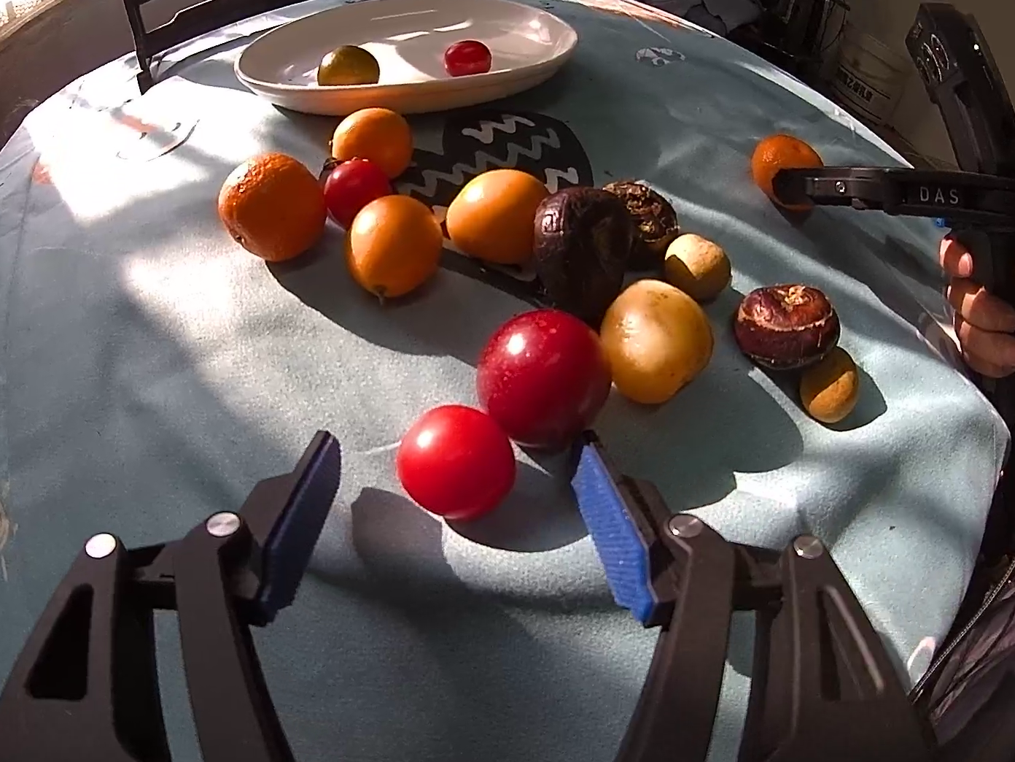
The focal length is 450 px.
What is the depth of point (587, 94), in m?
0.276
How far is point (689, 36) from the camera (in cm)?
38.3
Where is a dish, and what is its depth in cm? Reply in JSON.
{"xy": [527, 71], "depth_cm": 22.5}
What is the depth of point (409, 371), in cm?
15.0
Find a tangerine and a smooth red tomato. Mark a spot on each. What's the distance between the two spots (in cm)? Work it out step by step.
Tangerine: at (786, 158), depth ≈ 17.5 cm
Smooth red tomato: at (456, 461), depth ≈ 10.7 cm
Offset across the image ≈ 21.0 cm
Depth offset = 17.5 - 10.7 = 6.8 cm
Distance = sqrt(offset across the image^2 + depth offset^2) = sqrt(21.0^2 + 6.8^2) = 22.1 cm
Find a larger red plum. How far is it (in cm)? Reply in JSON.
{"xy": [542, 375], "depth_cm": 11.3}
